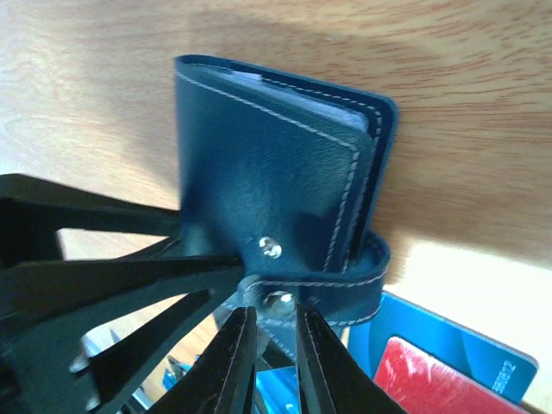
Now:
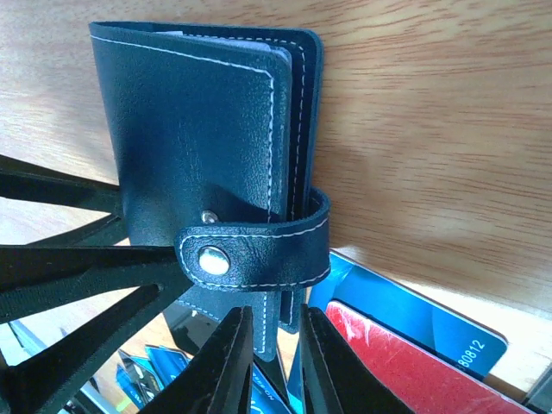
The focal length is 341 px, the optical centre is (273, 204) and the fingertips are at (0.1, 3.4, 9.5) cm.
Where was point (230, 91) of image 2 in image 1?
[311, 153]
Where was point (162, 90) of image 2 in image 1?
[241, 139]
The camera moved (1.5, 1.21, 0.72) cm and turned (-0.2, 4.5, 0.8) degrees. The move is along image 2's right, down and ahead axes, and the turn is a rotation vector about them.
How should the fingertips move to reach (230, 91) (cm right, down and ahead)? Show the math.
In image 1: (311, 153)
Lens distortion: small
Without the rotation = (311, 153) rotated by (0.2, -4.5, -0.8) degrees = (283, 152)
Parallax in y = 152 − 91 = 61 px
Pixels from centre = 152 − 204 = -52 px
Depth = (focal length × move down − pixels from centre × move ahead) / parallax = (341 × 1.21 − (-52) × 0.72) / 61 = (412.61 − (-37.44)) / 61 = 450.05 / 61 = 7.4 cm
Right of the camera = (x − centre x) × depth / focal length = (230 − 273) × 7.4 / 341 = -0.9 cm
Down from the camera = (y − centre y) × depth / focal length = (91 − 204) × 7.4 / 341 = -2.5 cm
Offset = (right, down, depth) − fingertips = (-0.9, -2.5, 7.4) − (0.1, 3.4, 9.5) = (-1.0, -5.9, -2.1) cm
Would closing now pinch that exact spot? no
